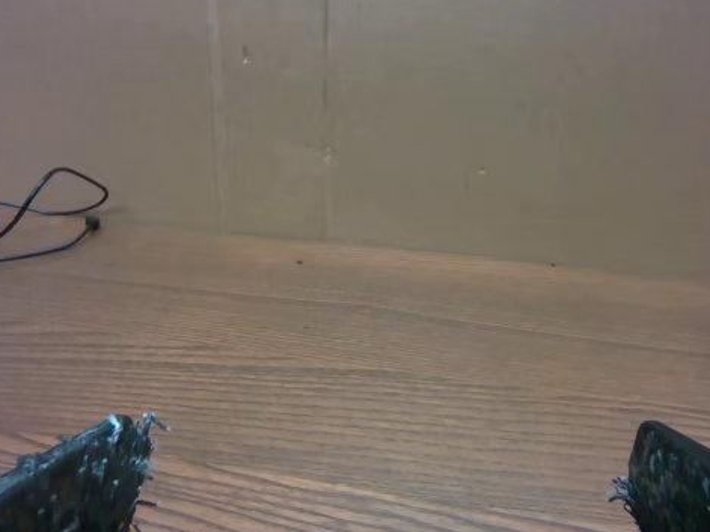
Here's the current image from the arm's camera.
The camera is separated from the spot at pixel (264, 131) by 24.4 in.
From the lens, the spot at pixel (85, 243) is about 25.4 in away.
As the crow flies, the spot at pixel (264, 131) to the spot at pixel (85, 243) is 10.5 in.
